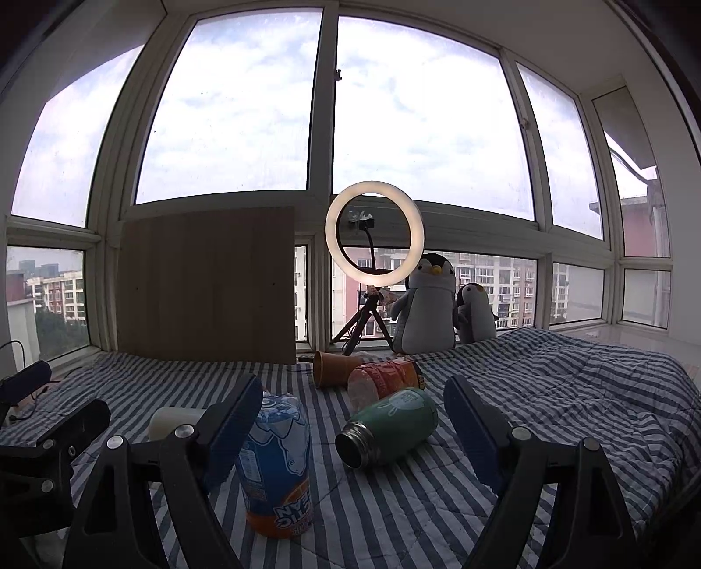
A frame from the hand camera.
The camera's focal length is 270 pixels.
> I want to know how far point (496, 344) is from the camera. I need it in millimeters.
~686 mm
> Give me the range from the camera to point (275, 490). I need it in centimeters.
~16.2 cm
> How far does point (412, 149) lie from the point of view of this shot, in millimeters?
~782 mm
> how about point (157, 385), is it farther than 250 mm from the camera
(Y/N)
Y
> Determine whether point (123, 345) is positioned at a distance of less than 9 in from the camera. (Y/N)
N
